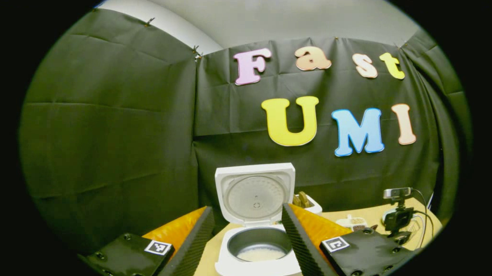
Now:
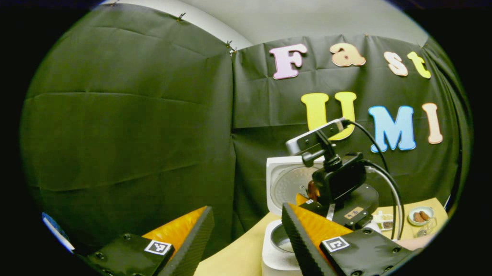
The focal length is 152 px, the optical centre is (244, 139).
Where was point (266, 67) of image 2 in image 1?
[229, 73]
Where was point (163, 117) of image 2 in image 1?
[123, 126]
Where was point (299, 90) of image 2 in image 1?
[259, 95]
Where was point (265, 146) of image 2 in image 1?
[226, 153]
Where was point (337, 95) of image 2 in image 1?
[299, 100]
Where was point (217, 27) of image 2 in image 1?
[188, 32]
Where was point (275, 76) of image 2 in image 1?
[237, 82]
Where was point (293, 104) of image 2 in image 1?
[254, 111]
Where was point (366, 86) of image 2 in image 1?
[330, 90]
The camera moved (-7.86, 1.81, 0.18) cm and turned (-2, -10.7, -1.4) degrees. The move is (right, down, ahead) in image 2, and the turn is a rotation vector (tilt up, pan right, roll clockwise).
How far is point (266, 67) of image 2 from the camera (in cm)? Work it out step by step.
In image 1: (229, 73)
Lens distortion: too large to triangulate
Estimated depth ~ 106.6 cm
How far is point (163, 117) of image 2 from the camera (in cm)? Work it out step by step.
In image 1: (123, 126)
Lens distortion: too large to triangulate
Estimated depth ~ 68.0 cm
